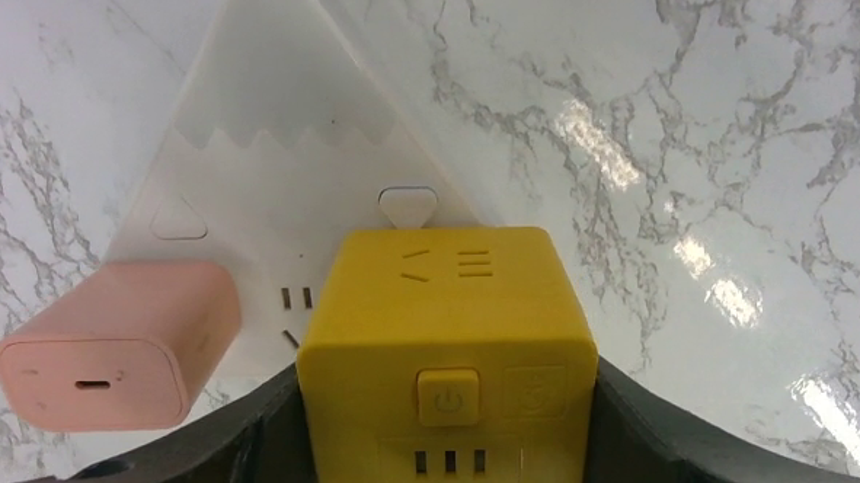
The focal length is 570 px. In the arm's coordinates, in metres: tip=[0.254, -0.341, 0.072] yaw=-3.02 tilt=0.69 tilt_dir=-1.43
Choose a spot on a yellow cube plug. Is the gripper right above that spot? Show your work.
Yellow cube plug: pixel (446, 376)
Where the gripper would land: (450, 361)
Gap right in the image ≈ 0.000 m
Gap up in the image ≈ 0.009 m (measured in the arm's xy plane; from this camera angle, the point appears below the landing spot)
Image right, in the arm's axes = (cos(yaw), sin(yaw)) = (cos(-3.02), sin(-3.02)) = (-0.993, -0.121)
Image up, in the arm's axes = (-sin(yaw), cos(yaw)) = (0.121, -0.993)
Move = gap right × image right + gap up × image up = 0.000 × (-0.993, -0.121) + 0.009 × (0.121, -0.993) = (0.001, -0.009) m
New position = tip + move = (0.254, -0.341) + (0.001, -0.009) = (0.255, -0.350) m
Distance to move = √(0.001² + (-0.009)²) = 0.009 m
Lined up (within 0.02 m)? 0.009 < 0.02, so yes
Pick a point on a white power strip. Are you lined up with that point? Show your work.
White power strip: pixel (296, 114)
Where the gripper would land: (450, 361)
Gap right in the image ≈ -0.039 m
Gap up in the image ≈ 0.064 m
Image right, in the arm's axes = (cos(yaw), sin(yaw)) = (cos(-3.02), sin(-3.02)) = (-0.993, -0.121)
Image up, in the arm's axes = (-sin(yaw), cos(yaw)) = (0.121, -0.993)
Move = gap right × image right + gap up × image up = -0.039 × (-0.993, -0.121) + 0.064 × (0.121, -0.993) = (0.046, -0.059) m
New position = tip + move = (0.254, -0.341) + (0.046, -0.059) = (0.300, -0.400) m
Distance to move = √(0.046² + (-0.059)²) = 0.075 m
Lined up (within 0.02 m)? 0.075 ≥ 0.02, so no
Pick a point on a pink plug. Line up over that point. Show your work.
Pink plug: pixel (121, 339)
Where the gripper would land: (450, 361)
Gap right in the image ≈ -0.074 m
Gap up in the image ≈ 0.012 m
Image right, in the arm's axes = (cos(yaw), sin(yaw)) = (cos(-3.02), sin(-3.02)) = (-0.993, -0.121)
Image up, in the arm's axes = (-sin(yaw), cos(yaw)) = (0.121, -0.993)
Move = gap right × image right + gap up × image up = -0.074 × (-0.993, -0.121) + 0.012 × (0.121, -0.993) = (0.075, -0.003) m
New position = tip + move = (0.254, -0.341) + (0.075, -0.003) = (0.329, -0.344) m
Distance to move = √(0.075² + (-0.003)²) = 0.075 m
Lined up already (within 0.02 m)? 0.075 ≥ 0.02, so no
